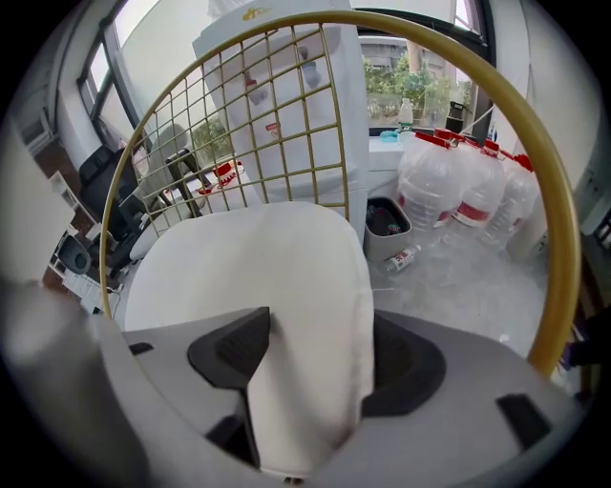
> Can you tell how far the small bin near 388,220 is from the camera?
It's roughly 0.61 meters from the lens.
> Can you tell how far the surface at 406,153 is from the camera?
It's roughly 0.45 meters from the lens.
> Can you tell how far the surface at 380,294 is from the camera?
It's roughly 0.55 meters from the lens.
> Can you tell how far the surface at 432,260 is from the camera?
It's roughly 0.57 meters from the lens.
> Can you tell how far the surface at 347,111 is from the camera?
It's roughly 0.21 meters from the lens.
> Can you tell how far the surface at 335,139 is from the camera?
It's roughly 0.25 meters from the lens.
